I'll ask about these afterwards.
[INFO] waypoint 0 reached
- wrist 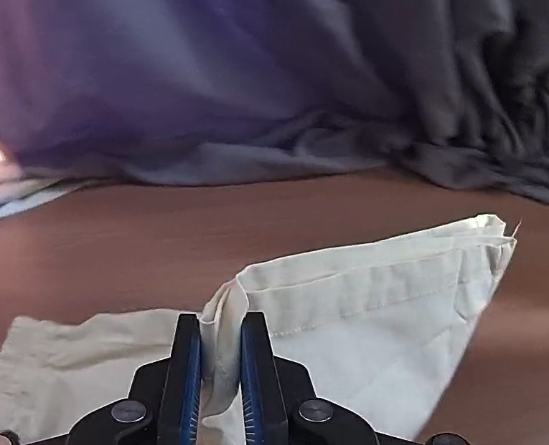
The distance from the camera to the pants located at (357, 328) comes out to 15.0 centimetres.
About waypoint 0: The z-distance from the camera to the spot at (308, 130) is 54.4 centimetres.
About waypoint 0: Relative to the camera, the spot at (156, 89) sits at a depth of 45.1 centimetres.
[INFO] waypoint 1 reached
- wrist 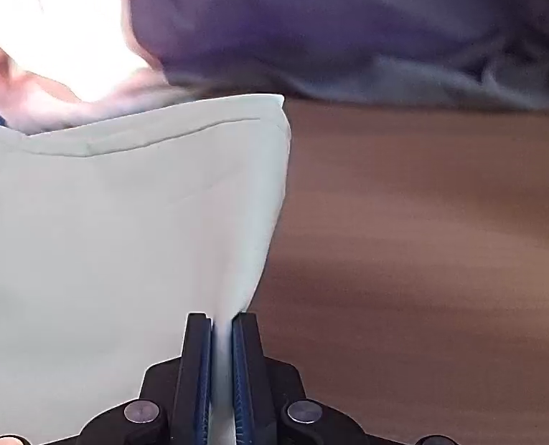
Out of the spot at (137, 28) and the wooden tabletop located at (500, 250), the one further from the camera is the spot at (137, 28).
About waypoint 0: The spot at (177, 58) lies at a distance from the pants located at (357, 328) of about 37.7 centimetres.
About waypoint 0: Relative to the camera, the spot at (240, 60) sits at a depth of 48.9 centimetres.
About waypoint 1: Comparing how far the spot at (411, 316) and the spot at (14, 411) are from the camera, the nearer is the spot at (14, 411).
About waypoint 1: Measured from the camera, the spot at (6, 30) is 44.3 centimetres away.
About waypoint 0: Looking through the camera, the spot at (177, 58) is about 43.6 centimetres away.
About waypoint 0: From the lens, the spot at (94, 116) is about 46.3 centimetres away.
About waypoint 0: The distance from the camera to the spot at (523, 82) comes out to 41.3 centimetres.
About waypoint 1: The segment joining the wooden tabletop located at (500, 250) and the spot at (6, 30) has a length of 57.7 centimetres.
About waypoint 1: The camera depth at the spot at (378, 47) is 42.9 centimetres.
